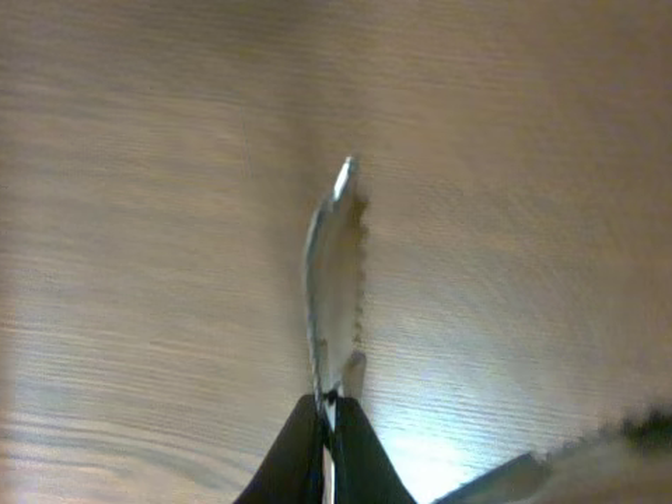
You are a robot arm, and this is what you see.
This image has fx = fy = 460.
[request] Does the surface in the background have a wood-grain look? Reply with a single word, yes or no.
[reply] Yes
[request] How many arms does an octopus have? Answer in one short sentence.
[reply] An octopus has eight arms.
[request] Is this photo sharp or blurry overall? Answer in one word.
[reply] Blurry
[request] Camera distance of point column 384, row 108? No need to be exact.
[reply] Around 0.20 m.
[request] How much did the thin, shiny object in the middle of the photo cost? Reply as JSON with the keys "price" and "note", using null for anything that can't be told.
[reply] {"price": null, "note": "The photo can't show what the object cost."}
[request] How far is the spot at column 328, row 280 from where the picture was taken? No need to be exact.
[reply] Estimated at 0.21 m.
